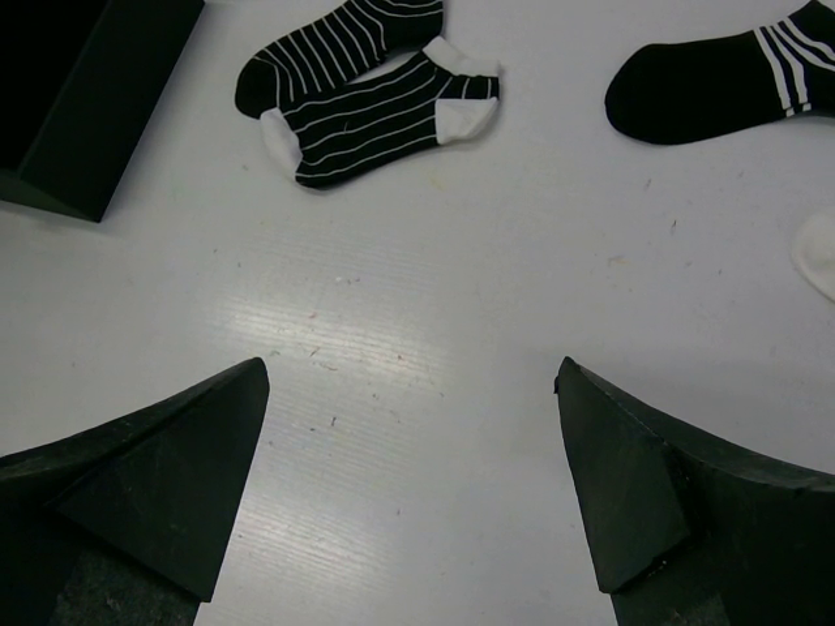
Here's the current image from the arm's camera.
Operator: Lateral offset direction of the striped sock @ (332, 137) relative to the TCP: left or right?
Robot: left
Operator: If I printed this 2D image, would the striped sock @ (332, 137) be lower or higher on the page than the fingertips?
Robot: In the 2D image, the striped sock @ (332, 137) appears higher than the fingertips.
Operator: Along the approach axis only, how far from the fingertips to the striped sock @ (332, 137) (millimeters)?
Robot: Around 284 mm to go.
